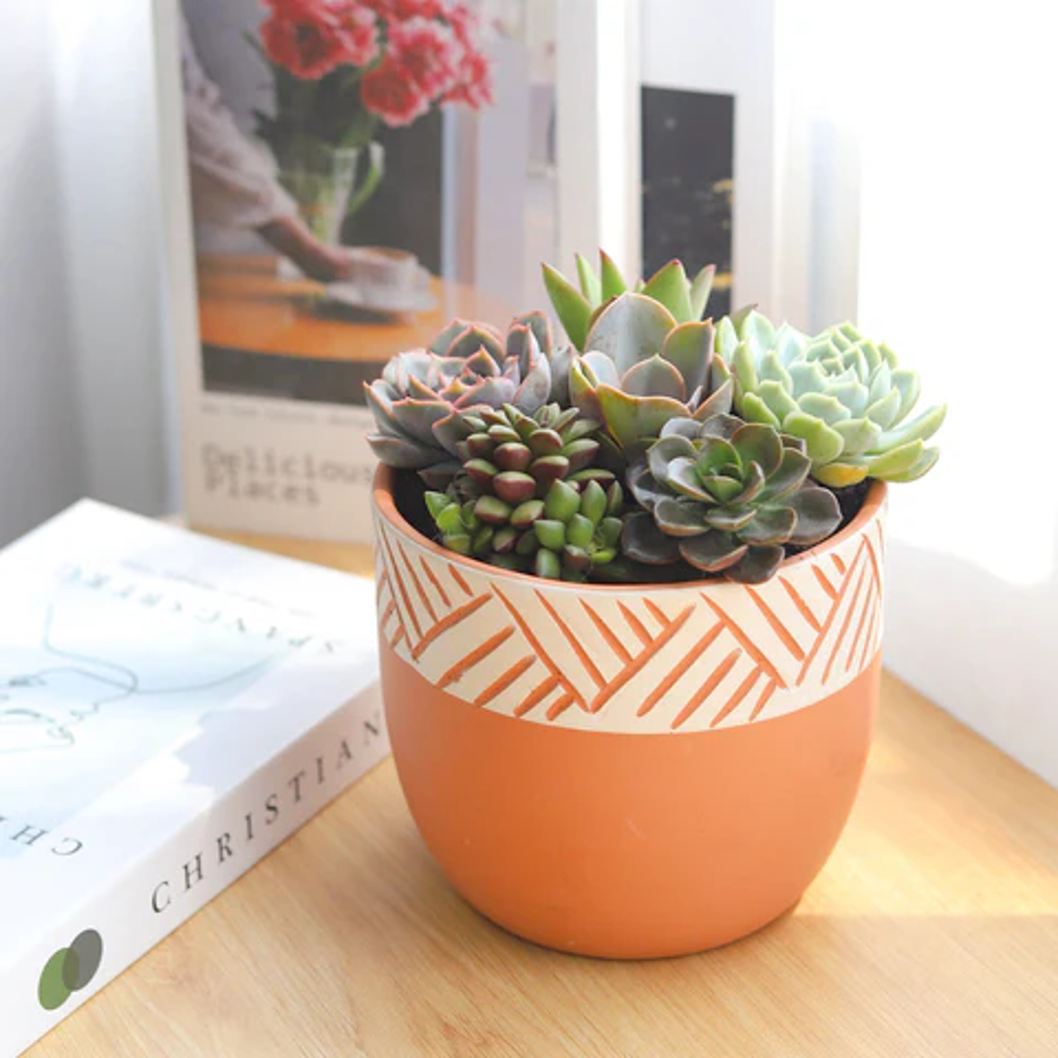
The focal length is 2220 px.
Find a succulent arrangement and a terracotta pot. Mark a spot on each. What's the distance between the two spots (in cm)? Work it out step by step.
Succulent arrangement: pixel (649, 430), depth ≈ 64.2 cm
Terracotta pot: pixel (631, 737), depth ≈ 62.7 cm
Difference in the image plane ≈ 8.8 cm
Depth difference = 64.2 − 62.7 = 1.5 cm
Distance = √(difference in the image plane² + depth difference²) = √(8.8² + 1.5²) = 8.9 cm
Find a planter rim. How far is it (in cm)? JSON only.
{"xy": [461, 560], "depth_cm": 62.9}
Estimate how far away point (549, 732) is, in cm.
63.1
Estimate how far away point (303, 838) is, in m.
0.758
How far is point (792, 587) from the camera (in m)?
0.622
